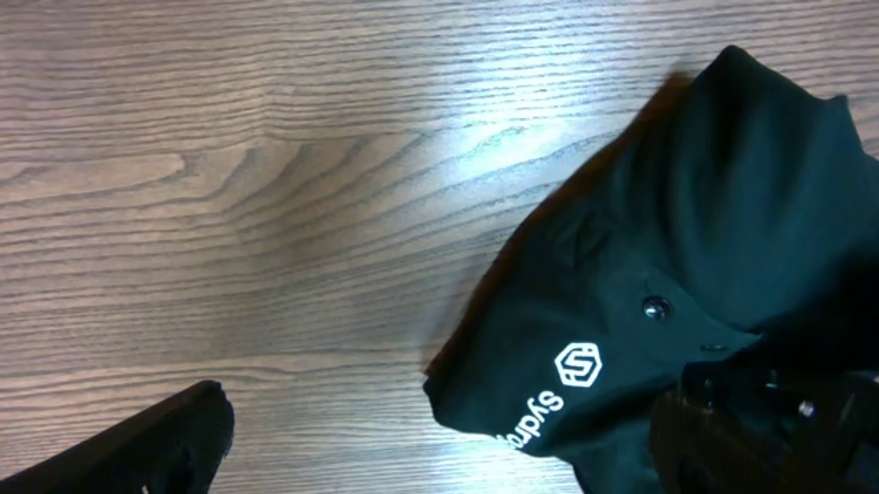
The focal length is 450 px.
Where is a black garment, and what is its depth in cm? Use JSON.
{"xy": [712, 235], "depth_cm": 21.8}
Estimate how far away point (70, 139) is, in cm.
23.9
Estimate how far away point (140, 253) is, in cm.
25.4
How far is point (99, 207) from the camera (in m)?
0.248
